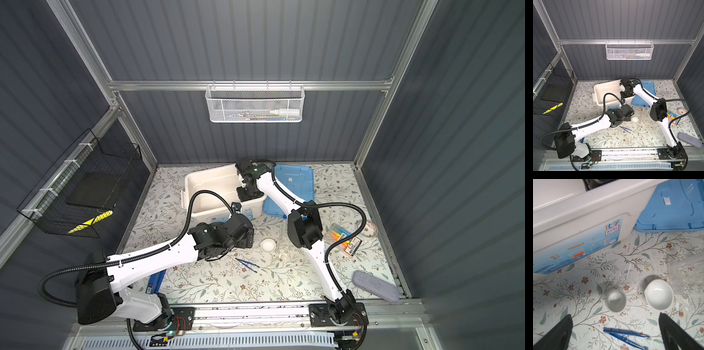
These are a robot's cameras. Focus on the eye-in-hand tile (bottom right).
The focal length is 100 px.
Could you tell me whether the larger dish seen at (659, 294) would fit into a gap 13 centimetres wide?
Yes.

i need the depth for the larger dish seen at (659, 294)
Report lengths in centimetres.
23.2

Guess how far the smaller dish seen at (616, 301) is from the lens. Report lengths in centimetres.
22.3

